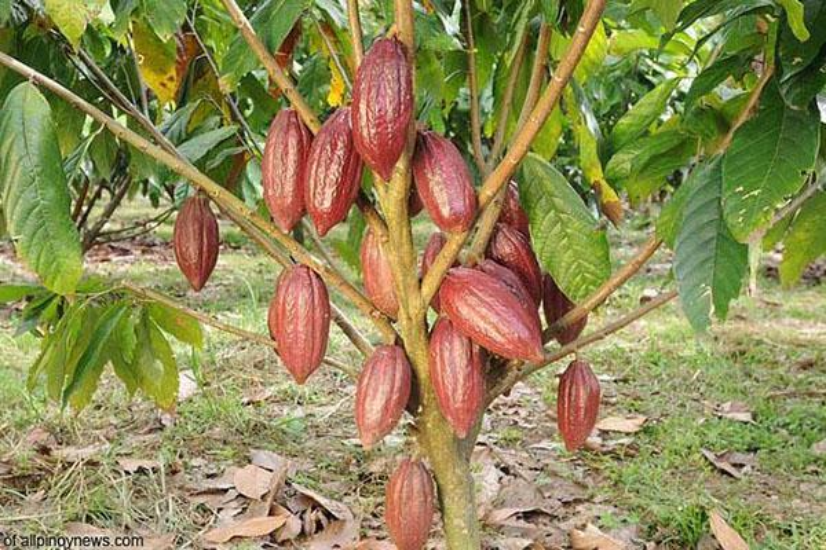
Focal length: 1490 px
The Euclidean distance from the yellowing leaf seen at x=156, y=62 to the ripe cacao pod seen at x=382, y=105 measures one hundred two centimetres.
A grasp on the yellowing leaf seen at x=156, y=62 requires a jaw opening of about seven centimetres.
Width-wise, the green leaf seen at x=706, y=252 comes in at ten centimetres.
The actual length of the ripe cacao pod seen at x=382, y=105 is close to eighteen centimetres.
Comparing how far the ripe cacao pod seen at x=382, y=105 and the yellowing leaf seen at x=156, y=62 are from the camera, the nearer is the ripe cacao pod.
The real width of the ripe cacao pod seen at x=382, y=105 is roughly eight centimetres.
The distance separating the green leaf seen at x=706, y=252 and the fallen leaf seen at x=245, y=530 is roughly one hundred twenty-two centimetres.
